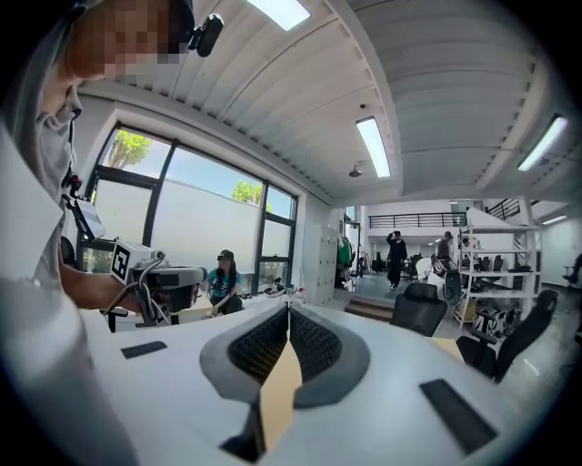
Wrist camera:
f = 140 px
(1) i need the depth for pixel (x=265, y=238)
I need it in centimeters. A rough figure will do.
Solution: Estimated at 266cm.
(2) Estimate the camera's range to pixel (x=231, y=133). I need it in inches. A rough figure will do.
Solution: I'd estimate 64in.
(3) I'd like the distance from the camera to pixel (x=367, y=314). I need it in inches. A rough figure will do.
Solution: It's roughly 95in from the lens.
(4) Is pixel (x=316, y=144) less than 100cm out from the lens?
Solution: No.
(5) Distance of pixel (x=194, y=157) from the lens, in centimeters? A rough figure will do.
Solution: The camera is 163cm from pixel (x=194, y=157).
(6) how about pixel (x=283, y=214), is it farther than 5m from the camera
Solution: No.
